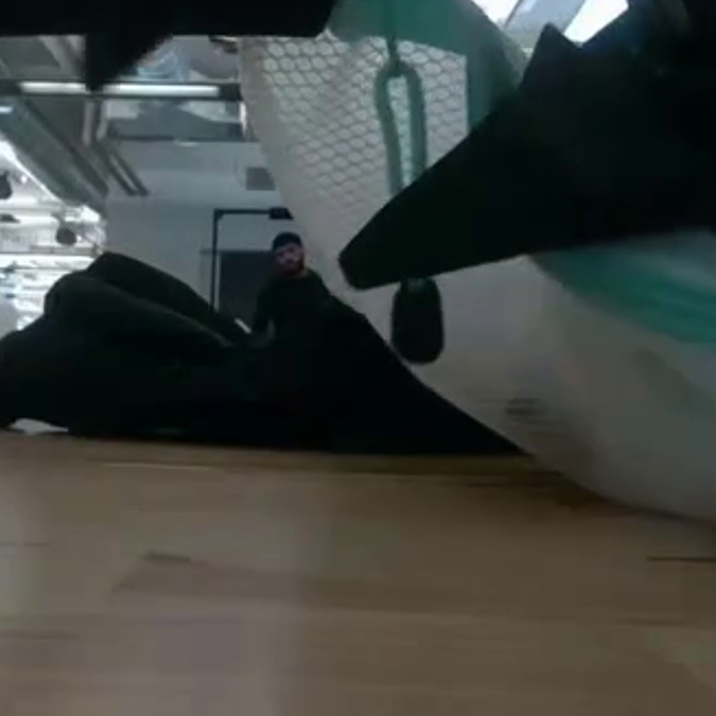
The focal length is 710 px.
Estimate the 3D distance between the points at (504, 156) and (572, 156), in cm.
1.5
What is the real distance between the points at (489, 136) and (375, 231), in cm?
3.2
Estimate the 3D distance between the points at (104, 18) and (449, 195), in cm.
7.9
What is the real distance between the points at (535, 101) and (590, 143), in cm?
2.0
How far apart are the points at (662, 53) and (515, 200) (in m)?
0.039
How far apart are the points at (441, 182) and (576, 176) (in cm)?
3.0
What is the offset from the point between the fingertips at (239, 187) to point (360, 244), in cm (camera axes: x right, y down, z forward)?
2.6, 0.9, 2.0
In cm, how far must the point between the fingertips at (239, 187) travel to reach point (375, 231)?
3.6
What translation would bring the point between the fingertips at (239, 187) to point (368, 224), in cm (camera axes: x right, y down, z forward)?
2.8, 0.5, 2.1
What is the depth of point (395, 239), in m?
0.158
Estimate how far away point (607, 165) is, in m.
0.138
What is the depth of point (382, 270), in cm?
15.7
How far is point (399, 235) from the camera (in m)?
0.158
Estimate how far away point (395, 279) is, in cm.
16.0
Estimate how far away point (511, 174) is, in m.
0.150
